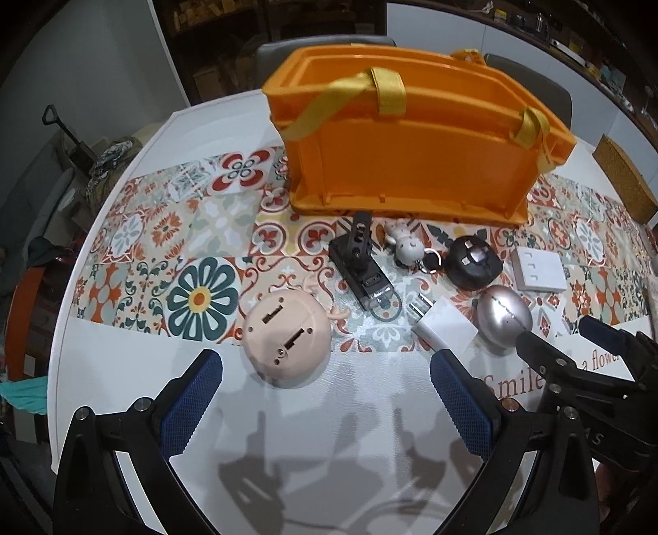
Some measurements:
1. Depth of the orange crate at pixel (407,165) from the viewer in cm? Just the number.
20.8
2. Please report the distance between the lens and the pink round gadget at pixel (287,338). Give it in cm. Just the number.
17.8
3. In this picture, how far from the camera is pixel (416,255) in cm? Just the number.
21.3
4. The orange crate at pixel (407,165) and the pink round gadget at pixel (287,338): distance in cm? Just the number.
18.3
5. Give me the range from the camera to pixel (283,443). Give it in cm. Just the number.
17.5
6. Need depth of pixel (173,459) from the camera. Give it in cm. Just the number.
16.5
